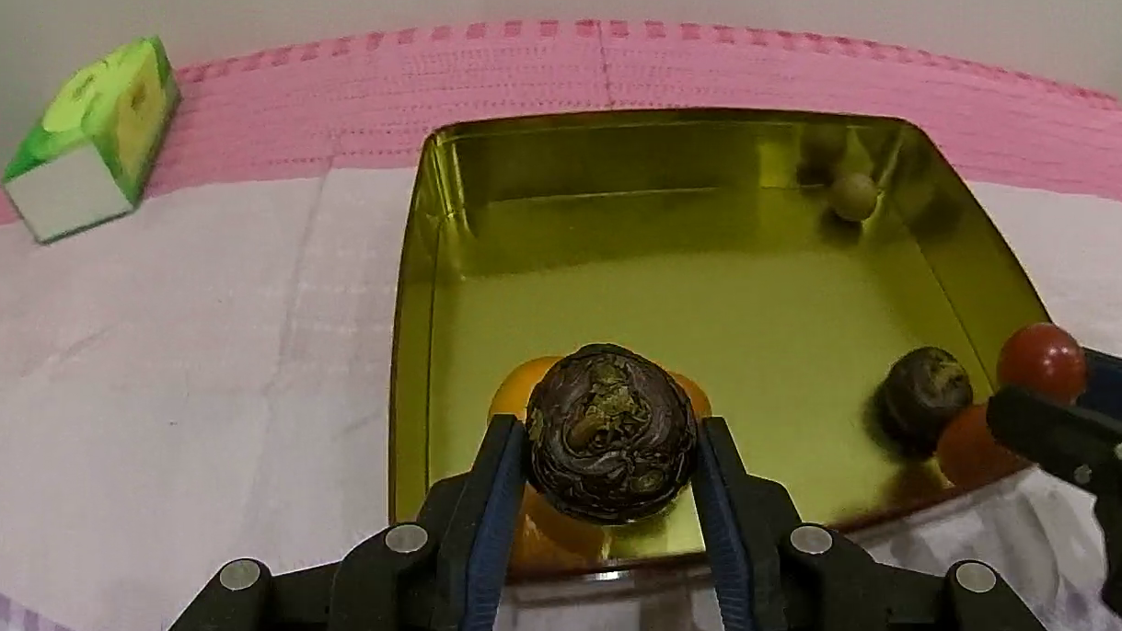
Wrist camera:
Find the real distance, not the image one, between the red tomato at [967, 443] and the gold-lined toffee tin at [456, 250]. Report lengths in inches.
8.6in
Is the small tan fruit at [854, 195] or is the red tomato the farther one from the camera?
the small tan fruit
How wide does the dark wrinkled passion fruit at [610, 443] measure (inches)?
1.4in
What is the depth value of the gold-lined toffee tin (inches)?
9.6in
